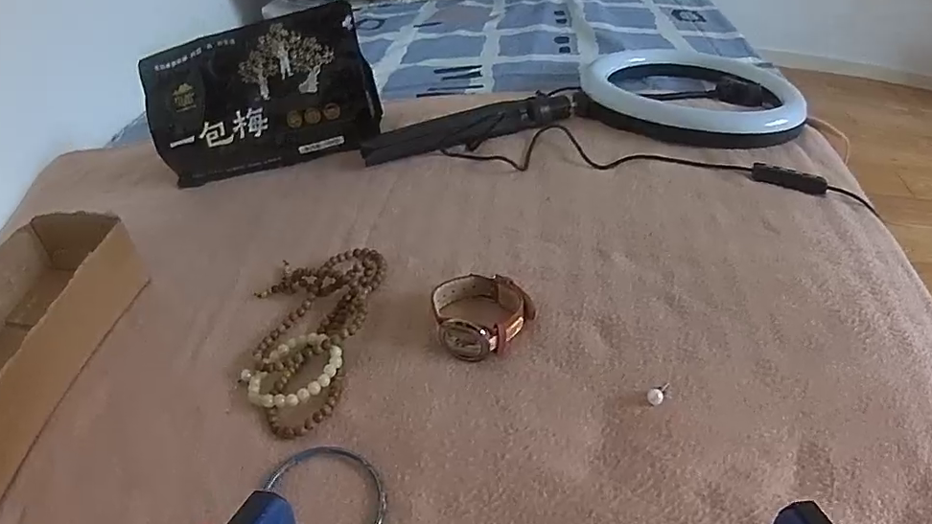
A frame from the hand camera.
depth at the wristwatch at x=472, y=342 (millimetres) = 343
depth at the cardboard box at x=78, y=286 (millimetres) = 336
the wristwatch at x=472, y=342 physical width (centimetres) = 5.9
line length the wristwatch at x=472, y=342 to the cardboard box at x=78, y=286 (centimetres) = 29.6
